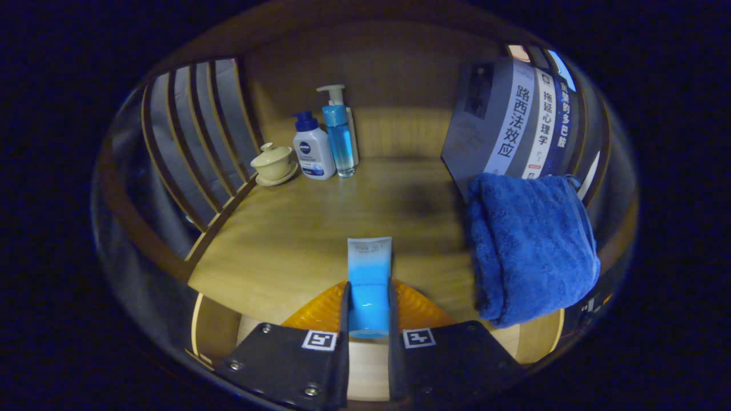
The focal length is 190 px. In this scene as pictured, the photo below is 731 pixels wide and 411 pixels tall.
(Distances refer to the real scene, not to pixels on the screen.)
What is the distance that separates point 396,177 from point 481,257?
8.59 inches

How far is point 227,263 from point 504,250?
31.6cm

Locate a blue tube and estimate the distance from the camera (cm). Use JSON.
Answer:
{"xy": [369, 274], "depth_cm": 14.7}

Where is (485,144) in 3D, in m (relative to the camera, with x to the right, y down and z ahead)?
(0.145, -0.101, 0.189)

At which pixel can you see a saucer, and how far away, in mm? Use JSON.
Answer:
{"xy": [268, 183], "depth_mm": 313}

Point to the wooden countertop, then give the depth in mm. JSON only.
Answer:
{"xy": [297, 228], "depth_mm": 237}

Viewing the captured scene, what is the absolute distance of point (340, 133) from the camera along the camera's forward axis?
266 millimetres

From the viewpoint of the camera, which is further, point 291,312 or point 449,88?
point 449,88

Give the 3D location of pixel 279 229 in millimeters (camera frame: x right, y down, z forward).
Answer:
(-127, 25, 237)

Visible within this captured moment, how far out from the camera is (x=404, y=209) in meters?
0.252

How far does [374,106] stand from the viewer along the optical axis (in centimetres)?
29.3

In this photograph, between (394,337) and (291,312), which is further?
(291,312)

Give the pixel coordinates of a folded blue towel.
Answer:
(531, 245)

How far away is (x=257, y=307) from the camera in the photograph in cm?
14.7

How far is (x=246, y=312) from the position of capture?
140mm

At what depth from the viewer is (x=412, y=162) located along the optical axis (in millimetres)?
357

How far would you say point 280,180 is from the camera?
31.6 centimetres

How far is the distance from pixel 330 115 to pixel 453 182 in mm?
235

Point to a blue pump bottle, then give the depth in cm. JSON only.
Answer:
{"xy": [338, 134], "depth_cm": 26.6}

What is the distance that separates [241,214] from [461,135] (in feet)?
1.325

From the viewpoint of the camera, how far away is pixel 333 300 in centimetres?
10.7

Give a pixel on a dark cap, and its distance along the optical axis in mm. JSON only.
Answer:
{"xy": [306, 122], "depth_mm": 245}
